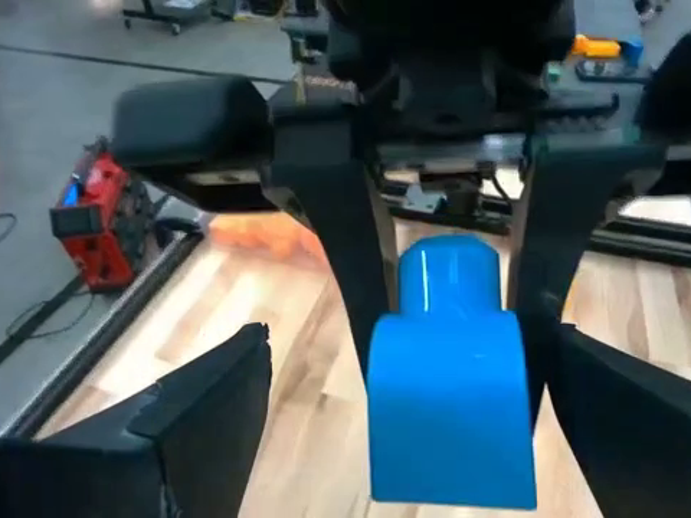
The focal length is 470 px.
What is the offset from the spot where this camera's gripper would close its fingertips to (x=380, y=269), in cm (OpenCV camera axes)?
(-0.6, -1.7, 1.2)

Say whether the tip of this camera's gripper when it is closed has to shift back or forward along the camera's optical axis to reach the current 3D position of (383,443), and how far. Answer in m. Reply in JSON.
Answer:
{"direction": "back", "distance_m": 0.018}

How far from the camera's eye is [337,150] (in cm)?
11.6

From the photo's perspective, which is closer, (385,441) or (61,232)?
(385,441)

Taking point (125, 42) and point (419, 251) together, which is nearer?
point (419, 251)

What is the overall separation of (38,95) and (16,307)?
81.07 inches

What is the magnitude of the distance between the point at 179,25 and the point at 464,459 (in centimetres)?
477.0

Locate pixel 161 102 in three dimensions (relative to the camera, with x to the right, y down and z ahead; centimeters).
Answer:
(-4.8, -4.1, 12.4)

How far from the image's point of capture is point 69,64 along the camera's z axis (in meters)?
3.599

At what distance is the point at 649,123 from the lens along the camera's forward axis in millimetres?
116

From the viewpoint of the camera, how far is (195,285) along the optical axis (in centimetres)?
65.7

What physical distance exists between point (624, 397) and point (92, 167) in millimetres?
1951

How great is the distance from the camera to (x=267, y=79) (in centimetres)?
321.2

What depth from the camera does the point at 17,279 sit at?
193.2 centimetres

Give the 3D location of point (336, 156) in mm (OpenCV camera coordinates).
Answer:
(-2, -25, 115)

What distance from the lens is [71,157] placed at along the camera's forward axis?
2.623m

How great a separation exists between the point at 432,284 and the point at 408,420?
34 millimetres

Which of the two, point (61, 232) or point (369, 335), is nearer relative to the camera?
point (369, 335)

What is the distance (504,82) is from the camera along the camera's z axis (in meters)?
0.117

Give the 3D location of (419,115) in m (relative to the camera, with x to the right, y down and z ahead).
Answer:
(0.019, -0.037, 0.120)

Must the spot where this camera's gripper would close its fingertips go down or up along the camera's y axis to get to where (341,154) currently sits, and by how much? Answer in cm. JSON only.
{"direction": "up", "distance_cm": 4.6}

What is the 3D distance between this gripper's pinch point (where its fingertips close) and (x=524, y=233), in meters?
0.038

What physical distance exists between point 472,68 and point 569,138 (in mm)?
29

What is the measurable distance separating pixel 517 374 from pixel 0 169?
315.2cm

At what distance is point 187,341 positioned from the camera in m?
0.587

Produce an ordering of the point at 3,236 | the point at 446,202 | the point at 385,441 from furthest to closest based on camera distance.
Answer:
the point at 3,236
the point at 446,202
the point at 385,441

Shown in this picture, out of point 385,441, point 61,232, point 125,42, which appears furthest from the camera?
point 125,42
